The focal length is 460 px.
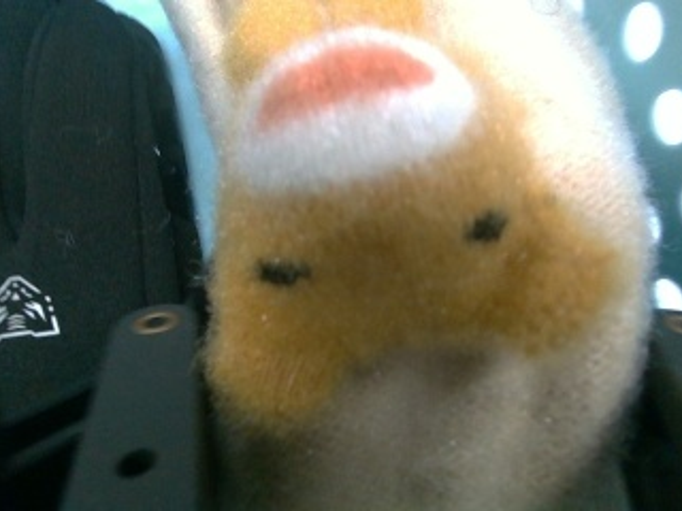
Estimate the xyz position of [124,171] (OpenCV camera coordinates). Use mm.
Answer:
(-50, -19, 109)

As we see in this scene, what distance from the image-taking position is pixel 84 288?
10.3 cm

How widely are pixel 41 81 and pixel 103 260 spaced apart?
0.045 m

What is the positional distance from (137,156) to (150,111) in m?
0.012

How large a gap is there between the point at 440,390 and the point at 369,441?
1.2 cm

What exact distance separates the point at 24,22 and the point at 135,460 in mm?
111

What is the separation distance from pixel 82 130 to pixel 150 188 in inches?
0.75

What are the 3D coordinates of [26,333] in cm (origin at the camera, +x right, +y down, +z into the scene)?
(-6.6, 1.6, 10.0)

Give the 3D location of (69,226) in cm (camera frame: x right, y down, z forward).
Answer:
(-5.9, -0.6, 10.4)

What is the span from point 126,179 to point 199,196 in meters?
0.016

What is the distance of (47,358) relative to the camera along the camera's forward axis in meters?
0.097

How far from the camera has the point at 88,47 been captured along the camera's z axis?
0.115 meters

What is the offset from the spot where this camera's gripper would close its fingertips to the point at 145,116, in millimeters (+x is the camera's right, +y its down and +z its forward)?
(-64, -37, 6)

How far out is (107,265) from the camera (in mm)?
104

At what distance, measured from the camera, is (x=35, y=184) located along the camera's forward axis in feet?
0.346

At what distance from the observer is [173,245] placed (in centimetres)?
10.4

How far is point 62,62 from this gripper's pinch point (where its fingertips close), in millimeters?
94

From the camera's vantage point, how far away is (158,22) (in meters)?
0.120

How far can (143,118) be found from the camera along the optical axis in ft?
0.385

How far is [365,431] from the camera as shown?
2.52 inches
